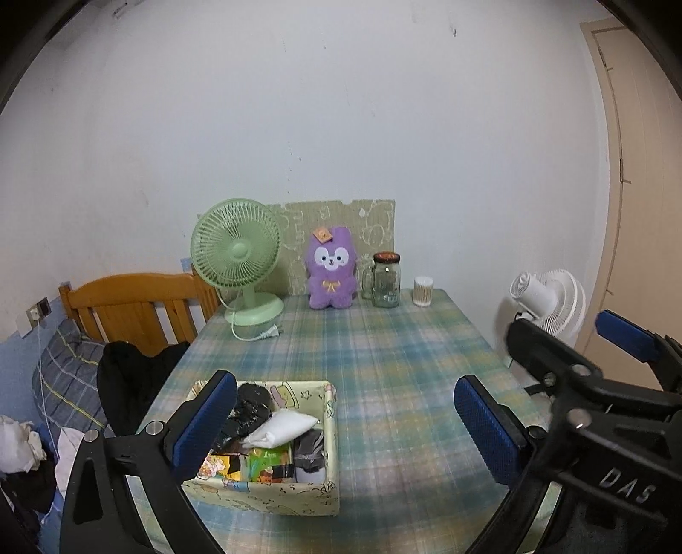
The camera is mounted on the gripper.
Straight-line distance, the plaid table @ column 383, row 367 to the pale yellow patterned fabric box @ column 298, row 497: 0.324 m.
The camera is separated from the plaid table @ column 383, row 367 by 0.490 m.
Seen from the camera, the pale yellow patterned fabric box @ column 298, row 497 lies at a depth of 0.195 m.
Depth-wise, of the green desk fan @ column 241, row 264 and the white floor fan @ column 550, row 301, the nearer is the green desk fan.
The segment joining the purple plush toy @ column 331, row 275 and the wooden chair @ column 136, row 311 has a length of 0.762 m.
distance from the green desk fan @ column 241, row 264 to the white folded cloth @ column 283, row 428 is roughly 0.393 m
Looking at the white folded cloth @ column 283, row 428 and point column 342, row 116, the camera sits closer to the white folded cloth @ column 283, row 428.
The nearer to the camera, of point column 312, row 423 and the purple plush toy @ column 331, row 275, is point column 312, row 423.
